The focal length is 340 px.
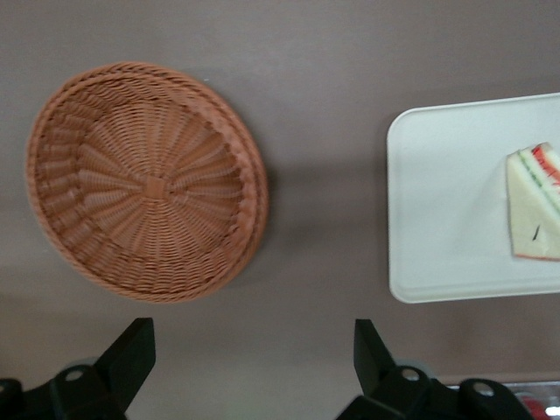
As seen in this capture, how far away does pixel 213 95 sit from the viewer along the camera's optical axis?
361mm

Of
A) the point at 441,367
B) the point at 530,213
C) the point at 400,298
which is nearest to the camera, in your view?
the point at 530,213

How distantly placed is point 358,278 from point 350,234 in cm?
6.9

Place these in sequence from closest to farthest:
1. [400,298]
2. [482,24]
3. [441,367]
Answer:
[482,24], [400,298], [441,367]

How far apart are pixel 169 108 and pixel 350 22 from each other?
235mm

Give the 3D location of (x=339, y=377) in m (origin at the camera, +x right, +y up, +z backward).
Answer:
(0.091, -0.261, -0.541)

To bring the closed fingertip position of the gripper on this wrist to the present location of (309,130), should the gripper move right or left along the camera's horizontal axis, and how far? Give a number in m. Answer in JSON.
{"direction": "right", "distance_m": 0.046}

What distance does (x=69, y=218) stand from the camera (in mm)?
442

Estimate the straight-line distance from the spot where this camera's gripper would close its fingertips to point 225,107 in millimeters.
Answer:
266

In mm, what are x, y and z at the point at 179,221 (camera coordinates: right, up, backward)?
(-138, -10, -455)

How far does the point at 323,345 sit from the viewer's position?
1.717 ft

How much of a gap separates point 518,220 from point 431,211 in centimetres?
10.5

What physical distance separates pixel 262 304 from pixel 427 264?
243 mm

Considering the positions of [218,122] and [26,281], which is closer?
[218,122]

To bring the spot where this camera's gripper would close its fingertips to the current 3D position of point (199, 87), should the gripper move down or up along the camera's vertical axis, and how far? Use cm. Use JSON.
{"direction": "up", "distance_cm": 18.8}

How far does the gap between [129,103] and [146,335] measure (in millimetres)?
357

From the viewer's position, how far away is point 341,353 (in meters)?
0.526

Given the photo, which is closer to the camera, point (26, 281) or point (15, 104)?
point (15, 104)

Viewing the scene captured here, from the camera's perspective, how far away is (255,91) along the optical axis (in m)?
0.414

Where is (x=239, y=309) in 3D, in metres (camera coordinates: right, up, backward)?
(-0.065, -0.142, -0.509)

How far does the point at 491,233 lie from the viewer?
0.455 metres

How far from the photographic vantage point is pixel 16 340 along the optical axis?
54.6 cm

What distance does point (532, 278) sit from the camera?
472 mm

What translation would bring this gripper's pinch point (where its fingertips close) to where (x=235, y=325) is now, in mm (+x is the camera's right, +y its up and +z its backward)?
(-59, -117, -355)

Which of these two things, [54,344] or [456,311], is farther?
[54,344]

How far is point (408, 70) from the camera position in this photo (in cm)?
40.0

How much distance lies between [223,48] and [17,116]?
0.283 meters
